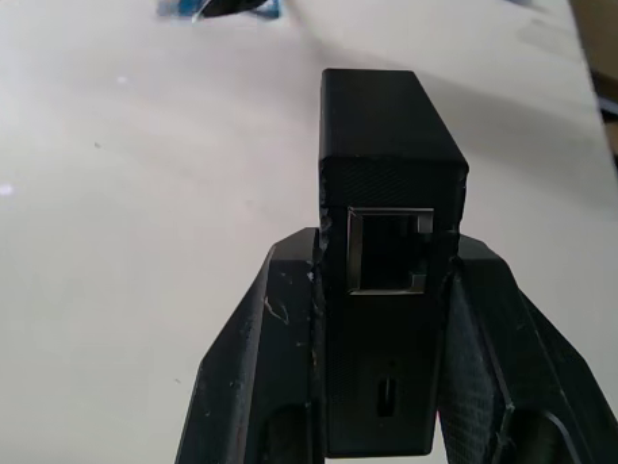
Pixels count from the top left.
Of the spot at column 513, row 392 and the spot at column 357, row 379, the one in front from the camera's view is the spot at column 513, row 392.
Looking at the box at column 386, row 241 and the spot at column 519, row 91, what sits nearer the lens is the box at column 386, row 241.
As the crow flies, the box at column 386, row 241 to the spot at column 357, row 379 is 0.023m.
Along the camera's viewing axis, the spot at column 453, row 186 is 0.076m out.
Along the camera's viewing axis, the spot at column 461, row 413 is 0.074m out.
